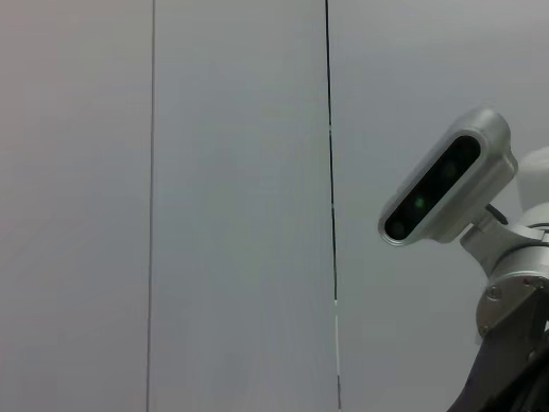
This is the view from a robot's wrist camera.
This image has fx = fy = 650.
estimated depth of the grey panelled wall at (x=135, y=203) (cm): 60
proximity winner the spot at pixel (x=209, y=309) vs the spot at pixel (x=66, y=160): spot at pixel (x=66, y=160)
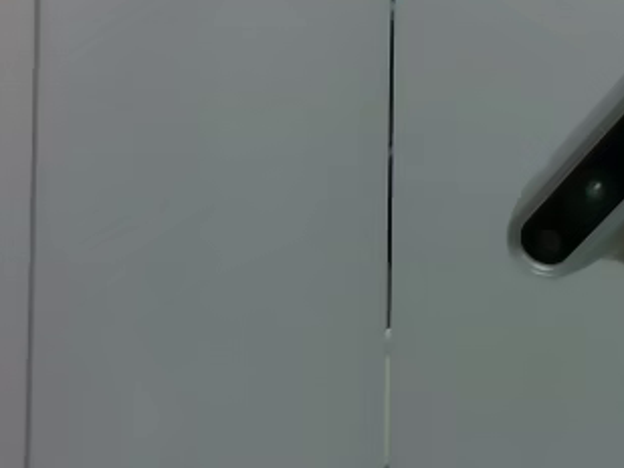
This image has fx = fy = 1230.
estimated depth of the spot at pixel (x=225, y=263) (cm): 72
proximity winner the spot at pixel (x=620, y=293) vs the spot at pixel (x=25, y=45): spot at pixel (x=25, y=45)
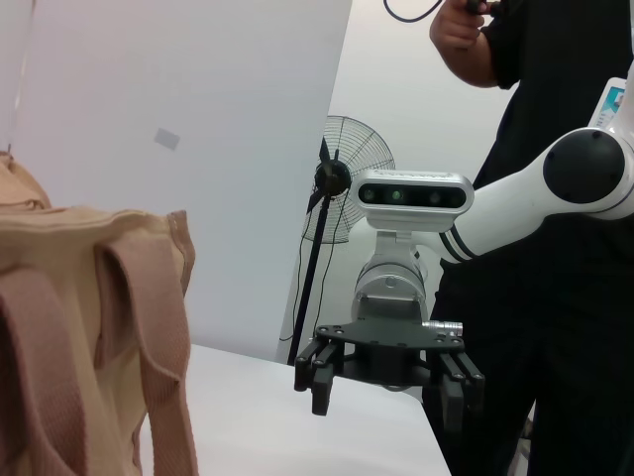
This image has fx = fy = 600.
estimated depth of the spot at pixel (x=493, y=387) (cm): 97
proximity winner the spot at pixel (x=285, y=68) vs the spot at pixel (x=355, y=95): spot at pixel (x=285, y=68)
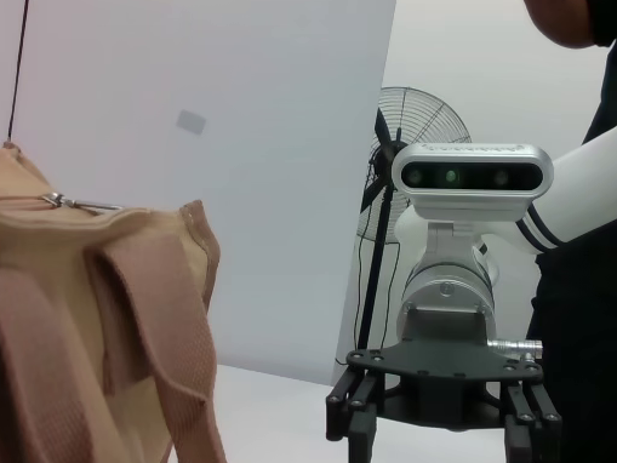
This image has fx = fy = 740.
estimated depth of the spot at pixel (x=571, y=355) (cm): 99
